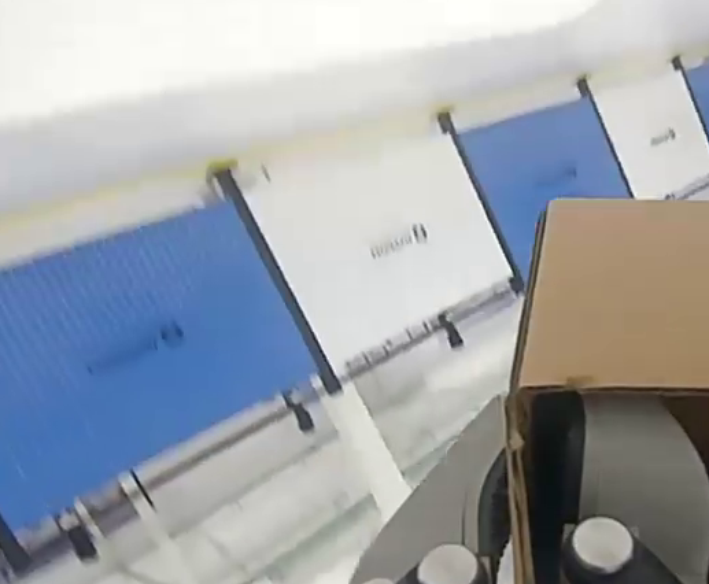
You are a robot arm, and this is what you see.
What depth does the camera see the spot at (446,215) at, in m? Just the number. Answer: 4.21
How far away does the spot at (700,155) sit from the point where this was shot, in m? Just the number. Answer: 5.07
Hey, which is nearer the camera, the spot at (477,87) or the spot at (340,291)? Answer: spot at (340,291)
